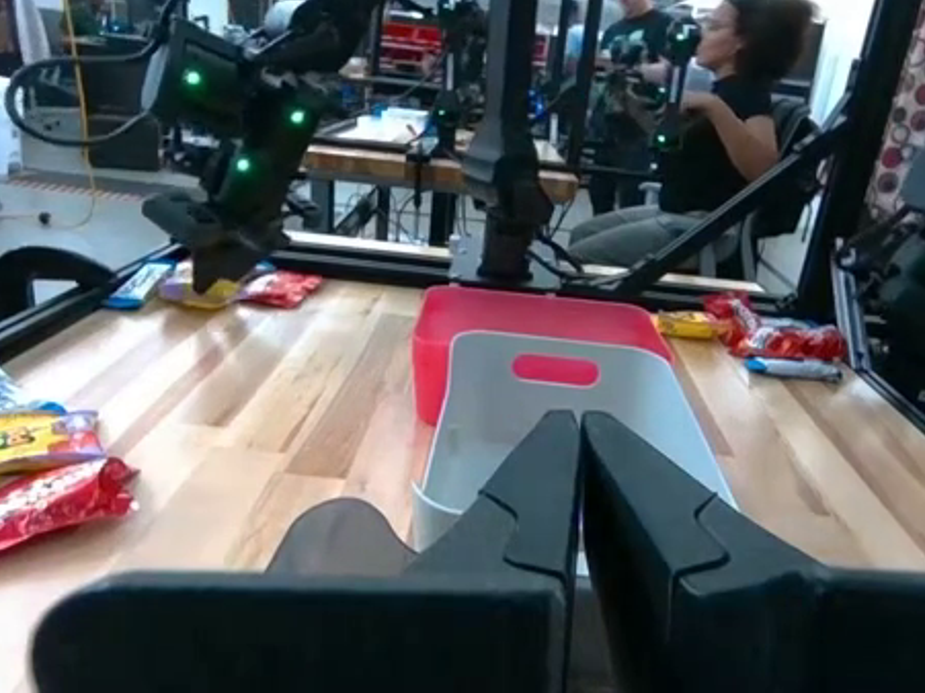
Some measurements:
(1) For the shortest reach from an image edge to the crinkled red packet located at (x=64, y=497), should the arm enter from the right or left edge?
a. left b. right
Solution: a. left
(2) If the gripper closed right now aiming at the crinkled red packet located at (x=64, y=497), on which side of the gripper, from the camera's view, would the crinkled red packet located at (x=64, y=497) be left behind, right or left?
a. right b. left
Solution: b. left
